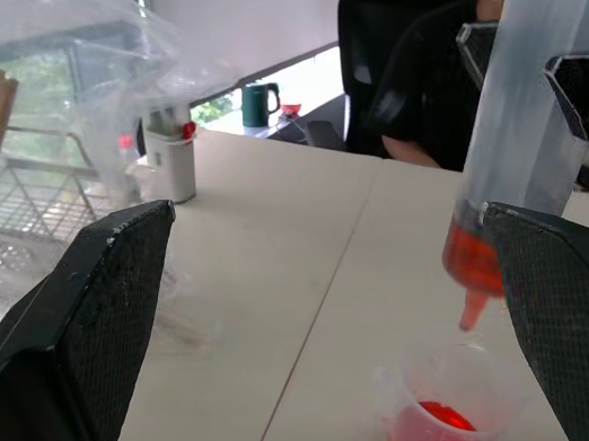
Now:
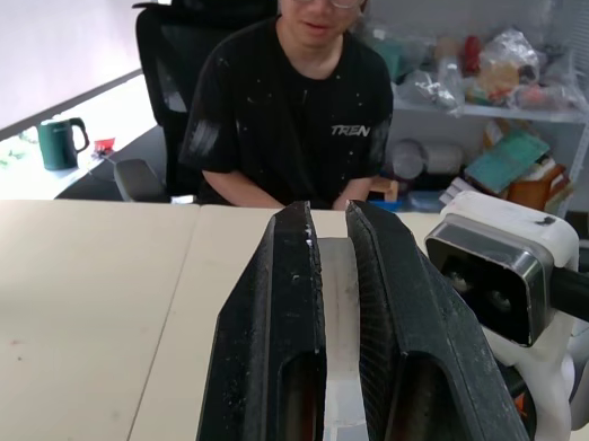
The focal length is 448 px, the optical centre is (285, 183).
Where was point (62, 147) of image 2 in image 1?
[259, 107]
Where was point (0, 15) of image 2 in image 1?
out of view
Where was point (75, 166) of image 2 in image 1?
[266, 125]
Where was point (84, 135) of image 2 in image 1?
[276, 99]
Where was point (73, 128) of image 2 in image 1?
[269, 92]
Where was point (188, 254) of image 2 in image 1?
[371, 192]
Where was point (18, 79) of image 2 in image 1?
[238, 45]
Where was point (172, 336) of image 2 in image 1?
[356, 244]
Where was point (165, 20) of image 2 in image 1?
out of view
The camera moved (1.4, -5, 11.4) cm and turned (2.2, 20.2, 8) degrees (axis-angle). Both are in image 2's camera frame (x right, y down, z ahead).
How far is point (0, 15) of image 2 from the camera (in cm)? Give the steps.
In image 1: out of view, so can't triangulate
Depth by eye ≈ 96.0 cm
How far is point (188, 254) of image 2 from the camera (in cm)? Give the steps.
In image 1: (371, 192)
Lens distortion: small
Corrected for the turn = (371, 192) rotated by (-2.2, -20.2, -8) degrees = (214, 208)
Parallax in y = 208 - 254 = -46 px
Pixels from centre = 208 - 183 = 25 px
Depth = (focal length · move down - pixels from centre · move ahead) / parallax = (448 · (-5) - 25 · 11.4) / (-46) = (-2240 - 285) / (-46) = -2525 / (-46) = 54.9 cm
